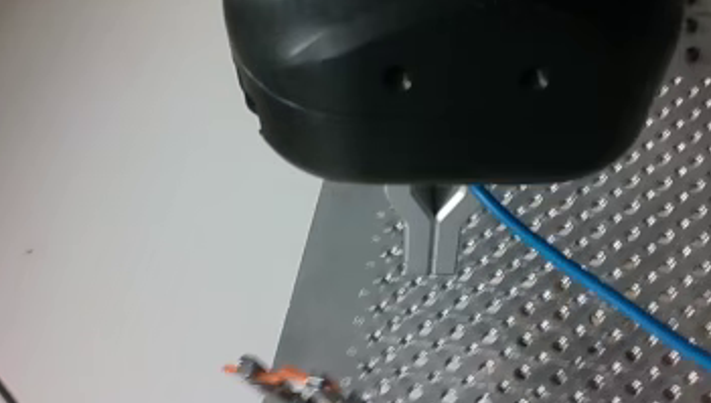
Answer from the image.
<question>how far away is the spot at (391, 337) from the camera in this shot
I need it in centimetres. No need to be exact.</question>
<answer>38 centimetres</answer>
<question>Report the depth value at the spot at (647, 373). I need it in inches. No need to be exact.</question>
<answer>13 inches</answer>
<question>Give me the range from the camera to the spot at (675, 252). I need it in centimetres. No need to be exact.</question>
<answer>37 centimetres</answer>
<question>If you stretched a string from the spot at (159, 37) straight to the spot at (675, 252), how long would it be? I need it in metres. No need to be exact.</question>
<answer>0.49 metres</answer>
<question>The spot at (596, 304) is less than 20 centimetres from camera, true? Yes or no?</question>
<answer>No</answer>
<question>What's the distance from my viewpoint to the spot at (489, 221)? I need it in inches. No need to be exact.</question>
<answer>16 inches</answer>
